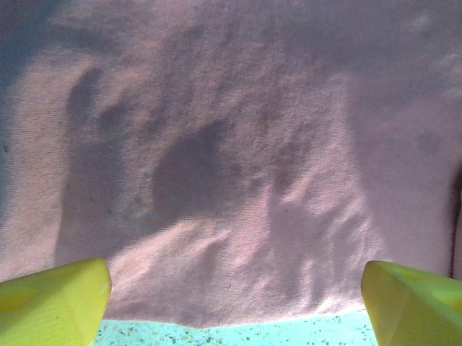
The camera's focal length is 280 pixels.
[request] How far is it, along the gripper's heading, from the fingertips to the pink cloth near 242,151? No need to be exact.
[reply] 0.07 m forward.
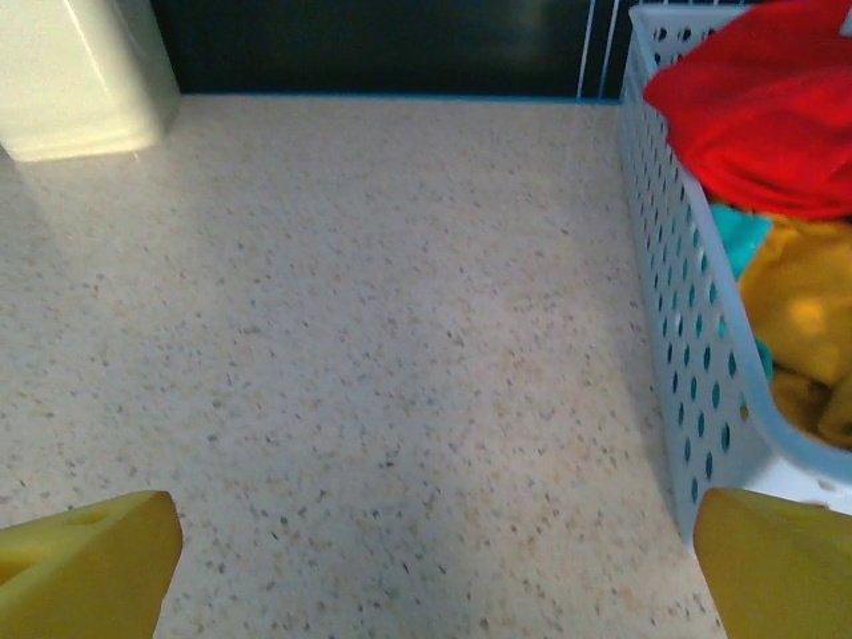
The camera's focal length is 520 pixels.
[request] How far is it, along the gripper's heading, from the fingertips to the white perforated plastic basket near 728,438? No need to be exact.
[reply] 0.05 m forward.
